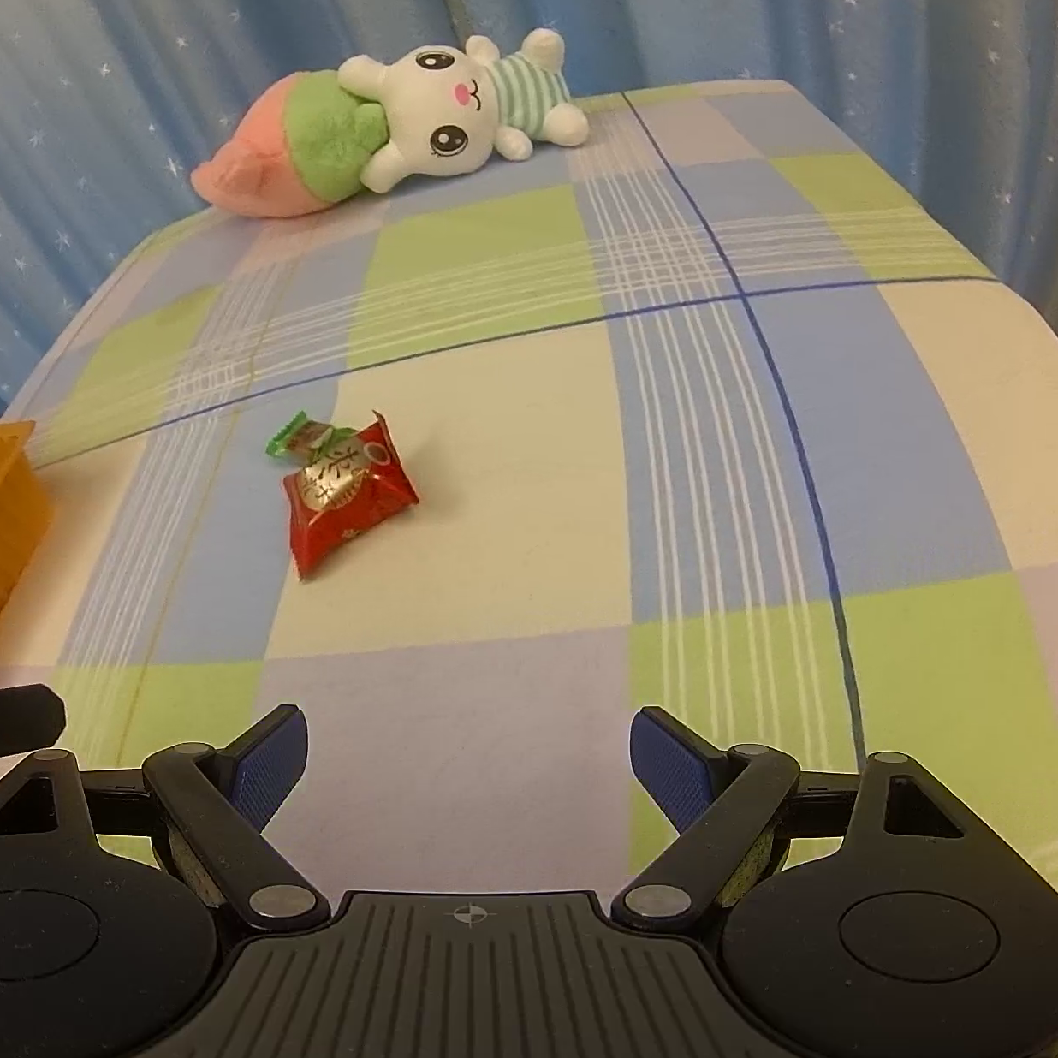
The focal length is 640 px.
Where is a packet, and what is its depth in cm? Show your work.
Position in the image: (347, 491)
Edges: (290, 526), (397, 455)
Span in pixels = √((397 − 290)² + (526 − 455)²) = 128 px
True span ≈ 5.5 cm
Depth = focal length × true span / span in pixels = 640 × 5.5 / 128 = 27.5 cm
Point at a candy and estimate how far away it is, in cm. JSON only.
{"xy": [299, 436], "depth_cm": 30.4}
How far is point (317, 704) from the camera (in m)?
0.23
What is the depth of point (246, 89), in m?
0.58
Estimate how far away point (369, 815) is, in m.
0.20
